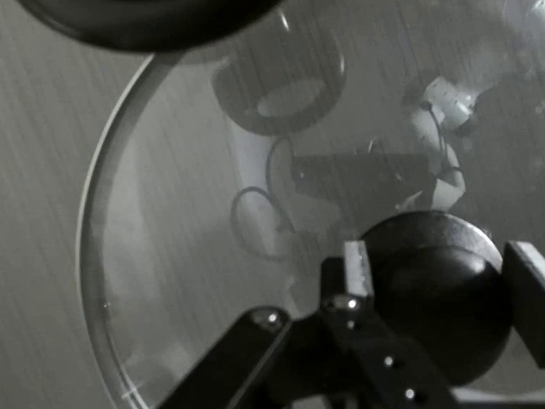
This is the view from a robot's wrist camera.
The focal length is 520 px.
**How far into the scene is the surface at 207,199, counting from the camera? In cm, please.**
22.6 cm

**I need to know if the surface at 349,125 is closer than 40 cm to the camera. Yes or no?**
yes

**Would you say the surface at 377,368 or the surface at 239,136 is farther from the camera?**
the surface at 239,136

**Along the viewing direction, how far away is the surface at 281,172? In cm, please.**
21.9 cm

**Range to the surface at 43,154? In cm, please.**
23.5 cm

**Depth reading at the surface at 28,353? In cm, please.**
24.6 cm

**I need the actual distance from the surface at 281,172 to the surface at 43,154, not the on-screen one. In cm, please.**
10.0 cm

